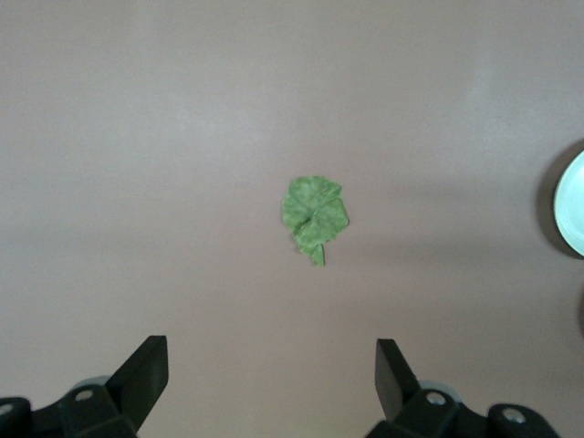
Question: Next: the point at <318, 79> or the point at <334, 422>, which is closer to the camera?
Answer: the point at <318, 79>

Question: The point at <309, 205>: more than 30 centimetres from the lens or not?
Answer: yep

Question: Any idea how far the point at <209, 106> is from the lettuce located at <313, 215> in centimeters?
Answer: 24.1 centimetres

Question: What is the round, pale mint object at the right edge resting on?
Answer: A plain greyish-beige surface

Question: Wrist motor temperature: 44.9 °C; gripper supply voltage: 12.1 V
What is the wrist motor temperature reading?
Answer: The wrist motor temperature is 44.9 °C.

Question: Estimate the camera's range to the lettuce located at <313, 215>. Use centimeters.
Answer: 57.5 centimetres

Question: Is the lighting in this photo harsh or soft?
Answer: Soft, with a faint sheen

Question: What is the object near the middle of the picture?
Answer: A green leaf

